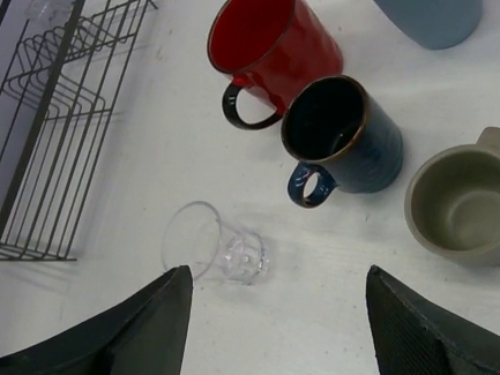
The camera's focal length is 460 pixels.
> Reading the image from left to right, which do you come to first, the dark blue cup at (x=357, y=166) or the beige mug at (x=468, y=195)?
The dark blue cup
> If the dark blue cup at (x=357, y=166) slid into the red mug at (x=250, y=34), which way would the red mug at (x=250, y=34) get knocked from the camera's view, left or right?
Left
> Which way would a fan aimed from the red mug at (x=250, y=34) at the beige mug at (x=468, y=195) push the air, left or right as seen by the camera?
Right
